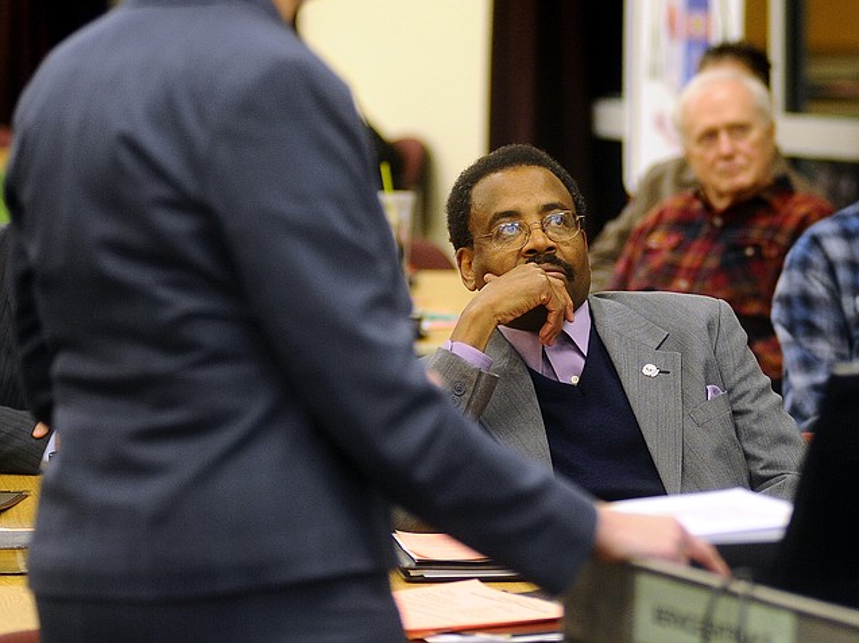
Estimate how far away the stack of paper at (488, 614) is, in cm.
351.6
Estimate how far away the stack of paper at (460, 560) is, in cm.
391.8
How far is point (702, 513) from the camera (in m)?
3.131
